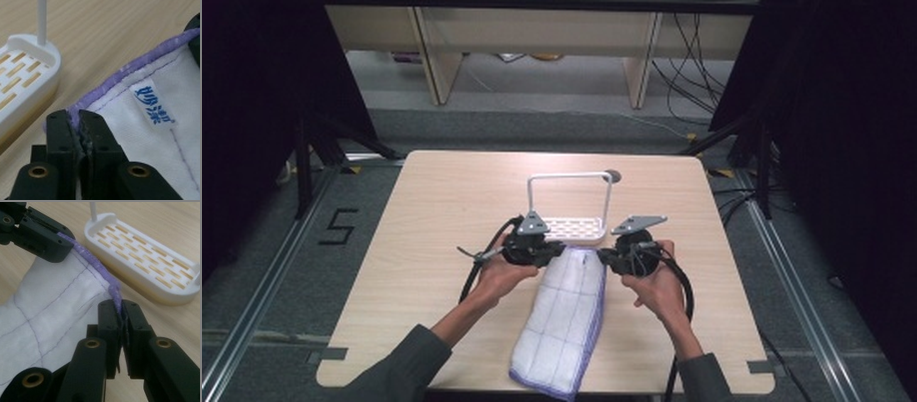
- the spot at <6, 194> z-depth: 6.1 inches
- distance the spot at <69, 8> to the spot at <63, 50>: 3.2 inches
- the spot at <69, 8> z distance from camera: 12.3 inches
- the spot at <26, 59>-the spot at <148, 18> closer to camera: The spot at <26, 59>
